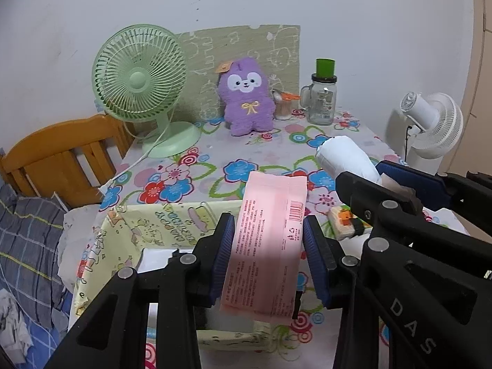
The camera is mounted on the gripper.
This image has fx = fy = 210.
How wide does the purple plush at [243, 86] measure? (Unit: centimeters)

12 centimeters

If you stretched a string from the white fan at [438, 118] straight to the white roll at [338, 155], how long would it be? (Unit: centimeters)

81 centimeters

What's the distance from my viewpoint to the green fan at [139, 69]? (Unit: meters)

0.33 meters

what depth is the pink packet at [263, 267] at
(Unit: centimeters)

10 centimeters

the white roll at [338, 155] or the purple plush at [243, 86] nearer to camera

the white roll

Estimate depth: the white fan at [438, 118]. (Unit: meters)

0.62 meters

